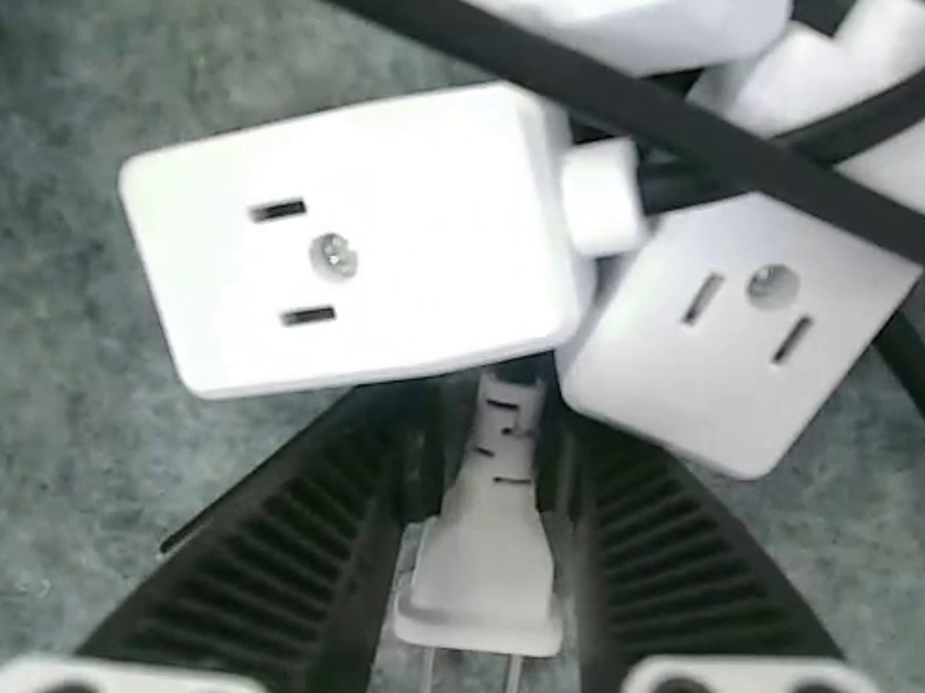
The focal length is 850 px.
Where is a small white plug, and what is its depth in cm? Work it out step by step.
Location: (383, 240)
Endpoints: (152, 285), (563, 207)
Size in the image = sqrt((563 - 152)**2 + (285 - 207)**2) = 418 px
True size ~ 4.8 cm
Distance from the camera = focal length * true size / size in the image = 850 * 4.8 / 418 = 9.8 cm
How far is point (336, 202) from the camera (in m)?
0.091
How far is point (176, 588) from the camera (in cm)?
8.6
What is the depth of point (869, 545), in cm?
13.3
